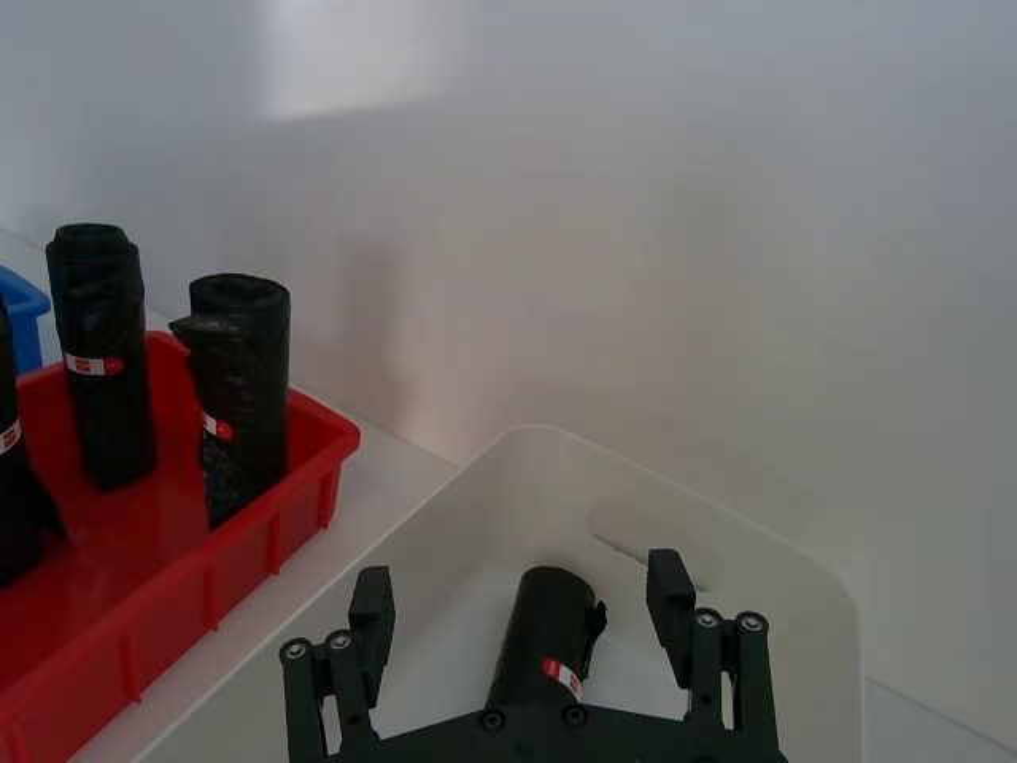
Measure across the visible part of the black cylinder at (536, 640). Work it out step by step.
Physical span ≈ 4.8 cm
Edges: (506, 632), (590, 656)
Span in the image = sqrt((590 - 506)^2 + (656 - 632)^2) = 87 px
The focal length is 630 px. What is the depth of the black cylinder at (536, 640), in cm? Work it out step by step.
Distance from the camera = focal length * physical span / span in the image = 630 * 4.8 / 87 = 34.8 cm
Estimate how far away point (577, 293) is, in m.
0.396
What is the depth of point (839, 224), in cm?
31.7
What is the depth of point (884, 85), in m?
0.287
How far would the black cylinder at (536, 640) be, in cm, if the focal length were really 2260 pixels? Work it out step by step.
Distance from the camera = focal length * physical span / span in the image = 2260 * 4.8 / 87 = 124.7 cm
